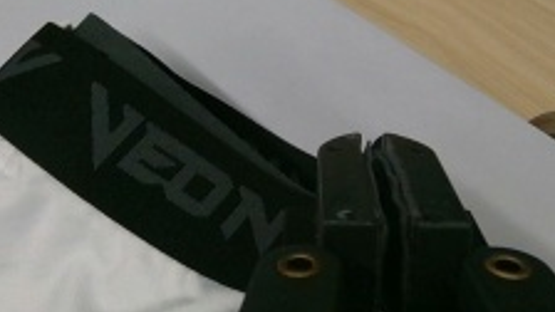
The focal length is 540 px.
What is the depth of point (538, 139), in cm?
19.4
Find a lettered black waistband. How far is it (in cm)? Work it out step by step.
Pixel: (162, 157)
Endpoints: (109, 214), (191, 87)
Apparent size = sqrt((191 - 109)^2 + (214 - 87)^2) = 151 px
Physical size: about 4.4 cm
Depth = focal length * physical size / apparent size = 540 * 4.4 / 151 = 15.7 cm
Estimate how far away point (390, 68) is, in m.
0.215
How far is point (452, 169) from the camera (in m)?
0.189
